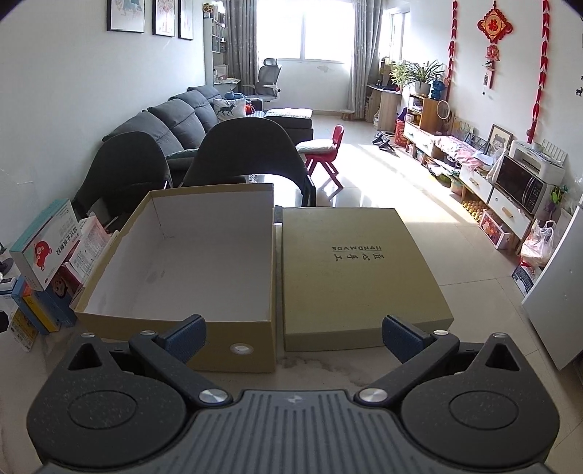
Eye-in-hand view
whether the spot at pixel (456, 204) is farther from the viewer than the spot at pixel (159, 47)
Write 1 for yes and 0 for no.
1
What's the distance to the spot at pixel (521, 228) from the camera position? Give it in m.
~1.44 metres
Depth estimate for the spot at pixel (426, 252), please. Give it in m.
~1.68 metres
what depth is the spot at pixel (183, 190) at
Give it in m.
~0.46 metres
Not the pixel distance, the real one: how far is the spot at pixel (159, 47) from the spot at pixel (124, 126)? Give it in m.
~1.04 metres
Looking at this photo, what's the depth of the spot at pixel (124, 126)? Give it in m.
~1.22 metres
